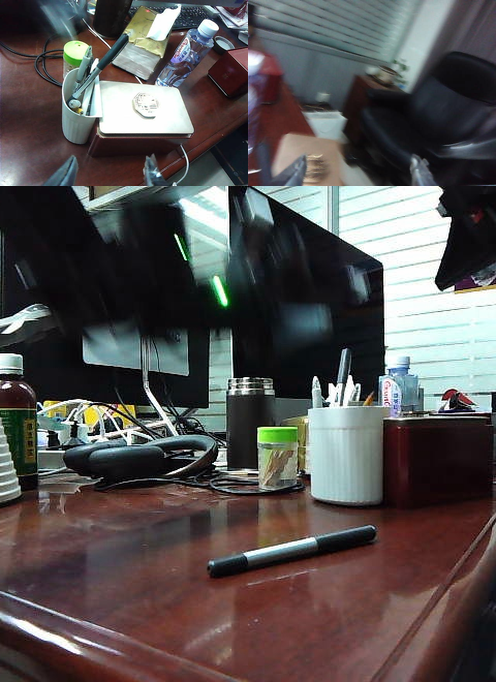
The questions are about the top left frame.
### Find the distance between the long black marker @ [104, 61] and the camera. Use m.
~0.242 meters.

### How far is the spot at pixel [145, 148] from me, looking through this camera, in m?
~0.294 meters.

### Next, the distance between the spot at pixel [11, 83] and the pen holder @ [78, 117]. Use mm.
~191 millimeters.

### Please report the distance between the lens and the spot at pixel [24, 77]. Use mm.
~346 millimeters.

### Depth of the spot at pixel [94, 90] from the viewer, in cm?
~25.8 centimeters.

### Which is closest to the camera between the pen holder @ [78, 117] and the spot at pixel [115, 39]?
The pen holder @ [78, 117].

